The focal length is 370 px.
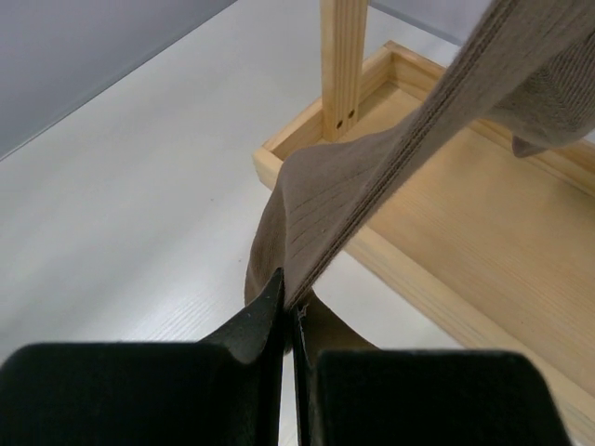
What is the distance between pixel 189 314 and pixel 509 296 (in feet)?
1.020

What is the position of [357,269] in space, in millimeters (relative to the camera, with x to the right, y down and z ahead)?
(61, 45, 370)

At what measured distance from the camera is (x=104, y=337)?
14.13 inches

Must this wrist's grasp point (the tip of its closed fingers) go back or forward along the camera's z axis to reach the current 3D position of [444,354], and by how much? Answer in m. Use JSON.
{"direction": "back", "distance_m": 0.115}

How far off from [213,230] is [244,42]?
0.324 m

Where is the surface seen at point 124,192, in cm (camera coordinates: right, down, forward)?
(-21.1, -4.0, 44.1)

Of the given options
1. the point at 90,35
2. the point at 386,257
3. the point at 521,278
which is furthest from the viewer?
the point at 90,35

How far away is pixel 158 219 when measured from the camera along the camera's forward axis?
41.8cm

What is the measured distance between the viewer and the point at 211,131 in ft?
1.558

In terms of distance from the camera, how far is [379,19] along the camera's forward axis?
554mm

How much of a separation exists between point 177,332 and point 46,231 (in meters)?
0.213

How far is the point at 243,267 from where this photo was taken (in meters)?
0.382

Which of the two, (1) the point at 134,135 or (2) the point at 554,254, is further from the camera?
(1) the point at 134,135

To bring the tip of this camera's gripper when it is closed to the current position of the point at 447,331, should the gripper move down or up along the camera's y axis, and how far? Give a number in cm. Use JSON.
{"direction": "down", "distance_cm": 7.5}

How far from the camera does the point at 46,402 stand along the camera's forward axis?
3.1 centimetres

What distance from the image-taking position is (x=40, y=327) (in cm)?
37.0

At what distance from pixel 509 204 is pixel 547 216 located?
0.125 ft

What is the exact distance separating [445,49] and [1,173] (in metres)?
0.627

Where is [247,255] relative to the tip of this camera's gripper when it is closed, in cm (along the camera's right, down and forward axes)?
(-4.9, 1.1, 23.9)

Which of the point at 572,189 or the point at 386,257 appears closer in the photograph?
the point at 386,257

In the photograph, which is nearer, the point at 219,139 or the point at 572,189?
the point at 572,189

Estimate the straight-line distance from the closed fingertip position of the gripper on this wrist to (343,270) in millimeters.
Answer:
229

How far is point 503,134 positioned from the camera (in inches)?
16.12

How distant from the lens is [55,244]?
41.4 centimetres

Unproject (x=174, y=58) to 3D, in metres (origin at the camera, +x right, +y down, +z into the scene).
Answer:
(-0.188, -0.256, 0.551)

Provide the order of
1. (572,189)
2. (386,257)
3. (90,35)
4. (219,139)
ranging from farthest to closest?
(90,35), (219,139), (572,189), (386,257)

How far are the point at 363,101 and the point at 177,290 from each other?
1.058 feet
